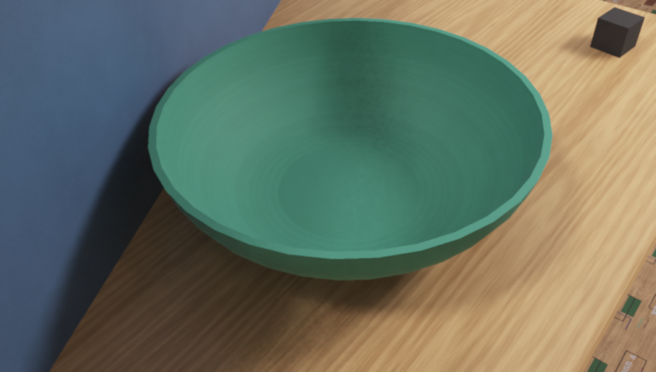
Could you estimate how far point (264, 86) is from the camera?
30.6 centimeters.
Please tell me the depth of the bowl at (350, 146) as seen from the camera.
I'd say 30.1 centimeters.
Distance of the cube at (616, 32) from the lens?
It's 35.3 centimeters away.
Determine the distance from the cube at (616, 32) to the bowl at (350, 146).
Roughly 17.5 centimeters.
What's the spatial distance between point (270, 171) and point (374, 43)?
That's roughly 8.4 centimeters.
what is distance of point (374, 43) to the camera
Close to 31.1 centimeters.
